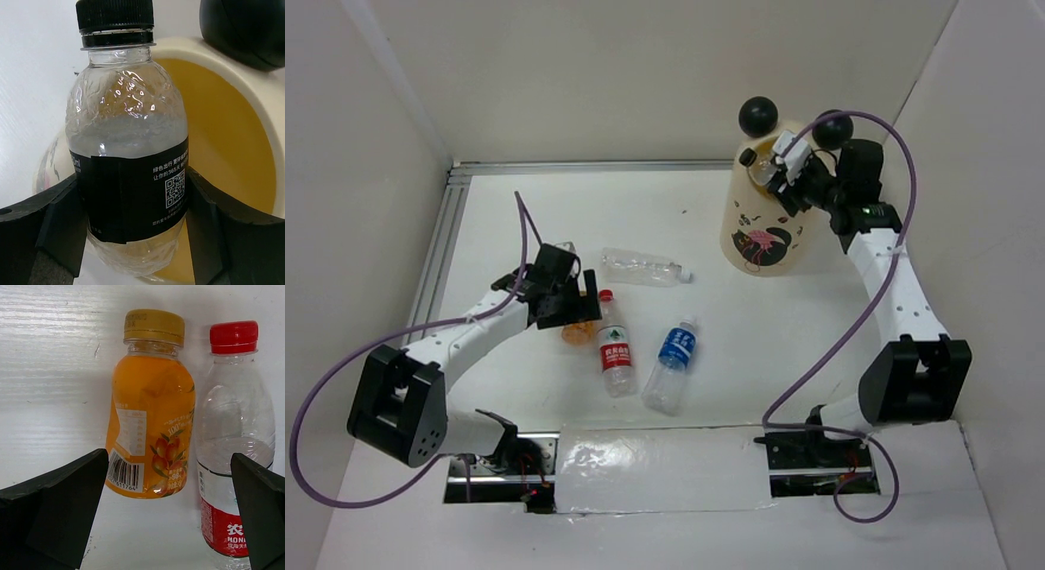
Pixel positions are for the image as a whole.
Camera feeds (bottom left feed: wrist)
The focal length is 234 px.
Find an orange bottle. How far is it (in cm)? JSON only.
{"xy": [148, 422], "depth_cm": 13.6}
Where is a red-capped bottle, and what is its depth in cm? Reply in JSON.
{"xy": [236, 433], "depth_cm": 16.6}
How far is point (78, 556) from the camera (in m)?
0.107
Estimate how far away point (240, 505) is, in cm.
12.8
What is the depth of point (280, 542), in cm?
7.9
